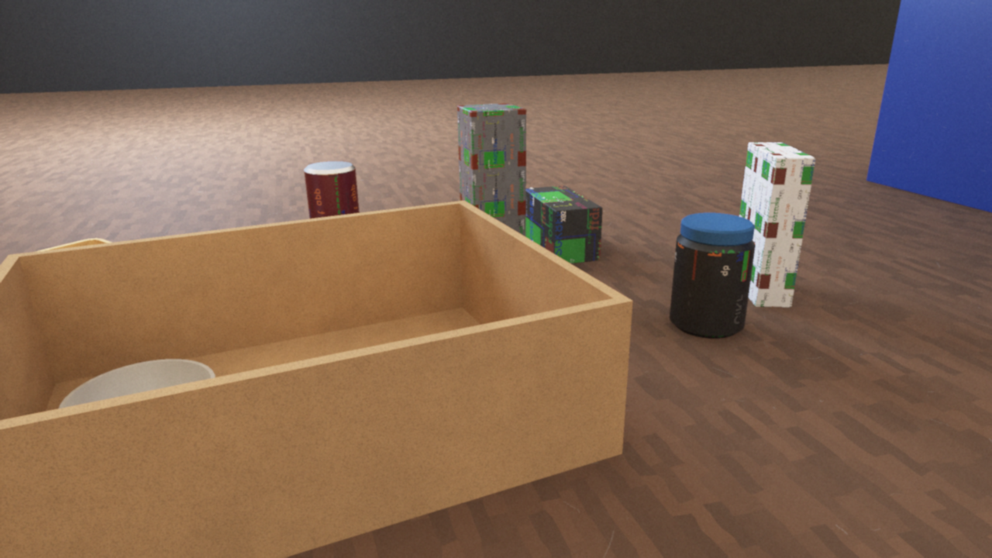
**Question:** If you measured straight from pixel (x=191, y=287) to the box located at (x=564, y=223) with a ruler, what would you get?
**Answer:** 17.4 inches

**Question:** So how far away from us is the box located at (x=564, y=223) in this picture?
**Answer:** 32.8 inches

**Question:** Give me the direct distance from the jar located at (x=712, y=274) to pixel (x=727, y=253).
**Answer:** 0.9 inches

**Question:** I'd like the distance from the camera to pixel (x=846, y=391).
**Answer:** 21.6 inches

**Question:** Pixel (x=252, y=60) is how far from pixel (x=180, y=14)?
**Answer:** 16.2 inches

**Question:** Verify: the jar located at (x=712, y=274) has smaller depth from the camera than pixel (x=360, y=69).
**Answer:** yep

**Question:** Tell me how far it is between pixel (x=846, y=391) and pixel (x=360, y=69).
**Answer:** 146.7 inches

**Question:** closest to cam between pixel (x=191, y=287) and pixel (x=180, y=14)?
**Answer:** pixel (x=191, y=287)

